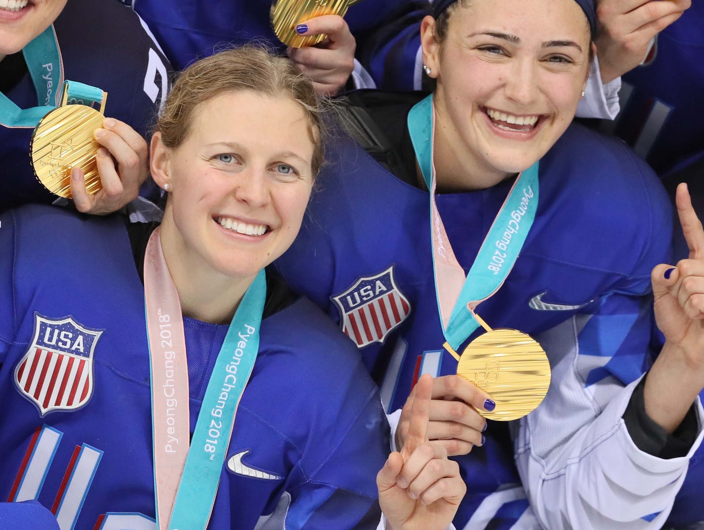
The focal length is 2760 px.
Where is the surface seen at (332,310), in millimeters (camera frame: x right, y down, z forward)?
(-39, 95, 5707)

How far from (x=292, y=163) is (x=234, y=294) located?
0.91 feet

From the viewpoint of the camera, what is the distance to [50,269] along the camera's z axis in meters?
5.01

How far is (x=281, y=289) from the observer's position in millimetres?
5346

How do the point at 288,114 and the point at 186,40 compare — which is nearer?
the point at 288,114

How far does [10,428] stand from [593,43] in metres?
1.51

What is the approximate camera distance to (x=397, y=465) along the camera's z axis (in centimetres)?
459

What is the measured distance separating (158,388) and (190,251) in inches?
11.4

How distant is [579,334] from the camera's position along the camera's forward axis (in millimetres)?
5811

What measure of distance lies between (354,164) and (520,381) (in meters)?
0.70

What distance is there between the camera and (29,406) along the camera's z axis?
4.98 metres

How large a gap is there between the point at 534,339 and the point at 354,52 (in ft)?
3.62

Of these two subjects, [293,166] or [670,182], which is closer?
[293,166]

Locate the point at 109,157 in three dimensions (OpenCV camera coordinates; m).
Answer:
(-0.45, -0.20, 5.11)

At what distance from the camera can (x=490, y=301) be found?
5.81 m

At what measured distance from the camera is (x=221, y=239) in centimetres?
497

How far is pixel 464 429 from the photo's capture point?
16.4 ft

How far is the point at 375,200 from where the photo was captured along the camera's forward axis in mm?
5646

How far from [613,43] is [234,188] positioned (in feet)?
3.41

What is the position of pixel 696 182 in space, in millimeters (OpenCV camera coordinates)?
(772, -185, 6203)

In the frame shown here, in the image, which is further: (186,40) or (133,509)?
(186,40)
